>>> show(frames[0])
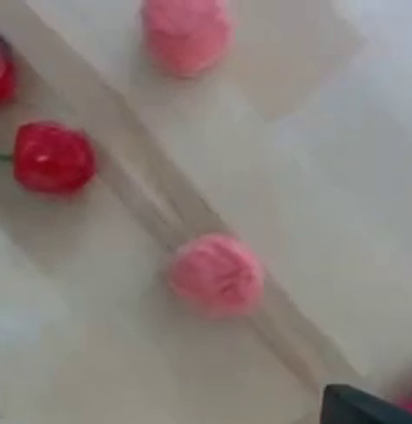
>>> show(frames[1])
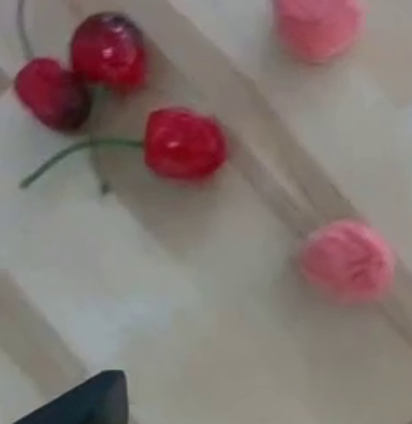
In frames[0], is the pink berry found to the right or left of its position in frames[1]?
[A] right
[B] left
[B]
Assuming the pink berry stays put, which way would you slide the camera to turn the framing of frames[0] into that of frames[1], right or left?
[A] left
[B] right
[A]
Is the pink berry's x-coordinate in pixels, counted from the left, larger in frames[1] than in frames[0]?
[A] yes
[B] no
[A]
